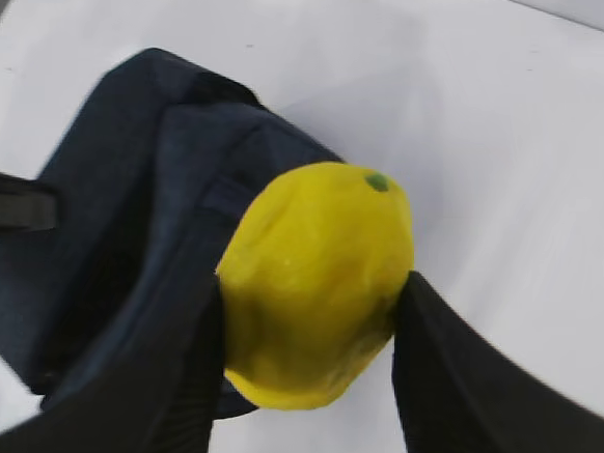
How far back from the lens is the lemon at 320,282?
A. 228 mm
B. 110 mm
B. 110 mm
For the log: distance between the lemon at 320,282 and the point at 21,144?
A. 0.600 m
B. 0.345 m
A. 0.600 m
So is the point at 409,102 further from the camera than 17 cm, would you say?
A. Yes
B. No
A. Yes
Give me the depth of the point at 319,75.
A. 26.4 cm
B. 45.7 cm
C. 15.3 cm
B. 45.7 cm
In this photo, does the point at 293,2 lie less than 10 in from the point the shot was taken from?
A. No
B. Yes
A. No
